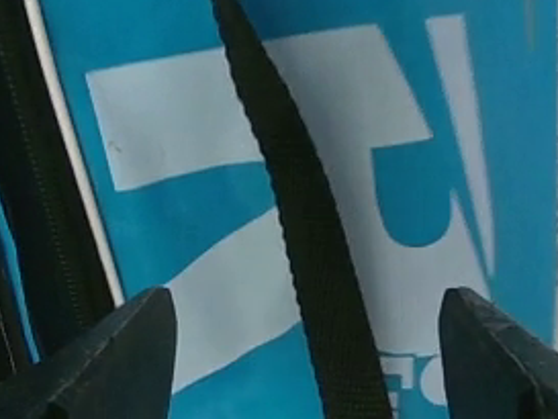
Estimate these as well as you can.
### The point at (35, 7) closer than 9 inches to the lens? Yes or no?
Yes

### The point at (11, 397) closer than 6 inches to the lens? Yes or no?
Yes

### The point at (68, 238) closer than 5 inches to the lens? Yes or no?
No

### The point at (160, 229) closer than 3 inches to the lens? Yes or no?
No

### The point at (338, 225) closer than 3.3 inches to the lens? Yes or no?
No

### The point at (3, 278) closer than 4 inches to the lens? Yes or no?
No

